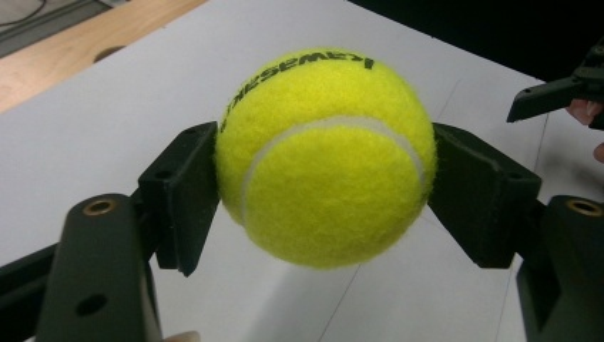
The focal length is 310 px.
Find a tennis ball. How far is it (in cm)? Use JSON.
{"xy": [325, 148], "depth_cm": 6.1}
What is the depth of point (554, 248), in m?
0.063
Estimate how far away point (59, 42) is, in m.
0.341
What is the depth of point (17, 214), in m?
0.203
